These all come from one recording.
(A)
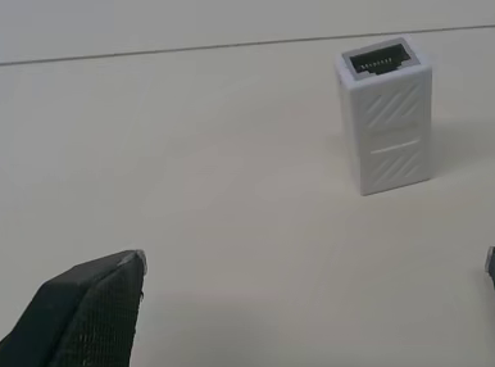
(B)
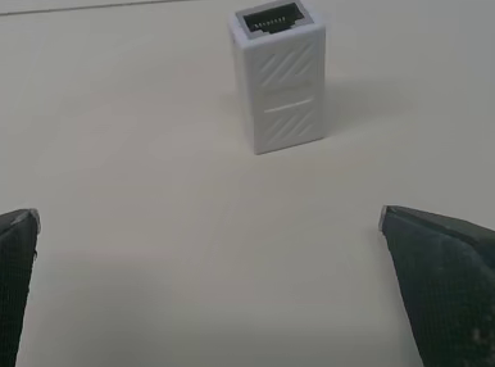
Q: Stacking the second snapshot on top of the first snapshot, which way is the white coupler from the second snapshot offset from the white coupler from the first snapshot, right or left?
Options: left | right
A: left
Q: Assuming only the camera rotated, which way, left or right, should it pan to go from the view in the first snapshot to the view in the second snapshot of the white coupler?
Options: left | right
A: right
